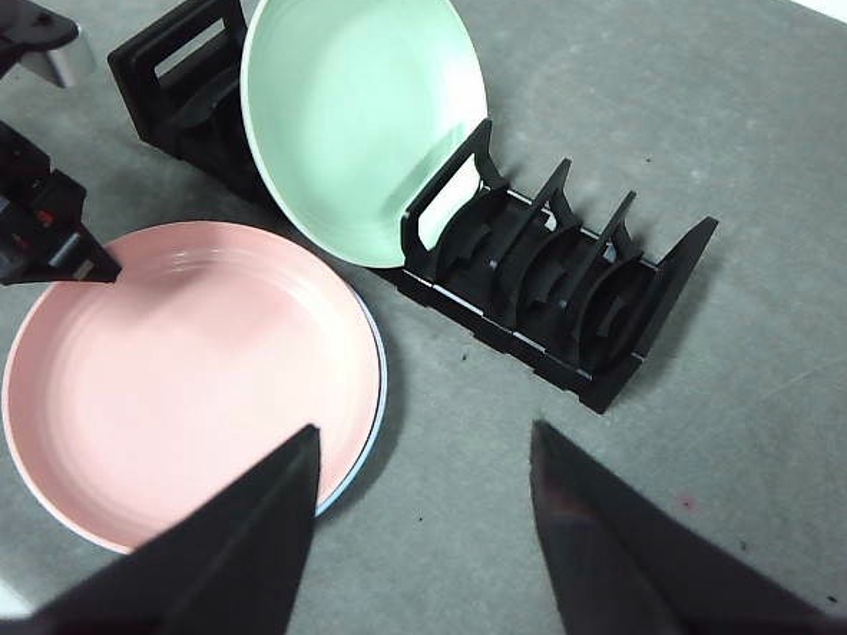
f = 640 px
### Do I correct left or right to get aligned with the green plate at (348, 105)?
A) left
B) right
A

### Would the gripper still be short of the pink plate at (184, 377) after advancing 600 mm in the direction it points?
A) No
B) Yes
A

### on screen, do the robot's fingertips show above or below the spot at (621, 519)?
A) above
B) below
A

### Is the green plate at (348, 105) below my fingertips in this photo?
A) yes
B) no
B

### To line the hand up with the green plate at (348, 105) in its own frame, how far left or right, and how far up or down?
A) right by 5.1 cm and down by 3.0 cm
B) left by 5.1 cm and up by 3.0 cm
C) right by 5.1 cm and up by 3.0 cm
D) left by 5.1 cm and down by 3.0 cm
B

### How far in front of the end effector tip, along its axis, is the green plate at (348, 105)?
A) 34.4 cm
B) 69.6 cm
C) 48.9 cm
A

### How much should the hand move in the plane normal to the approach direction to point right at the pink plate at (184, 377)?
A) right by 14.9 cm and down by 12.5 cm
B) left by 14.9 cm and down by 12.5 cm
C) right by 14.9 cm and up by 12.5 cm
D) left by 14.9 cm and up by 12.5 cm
B

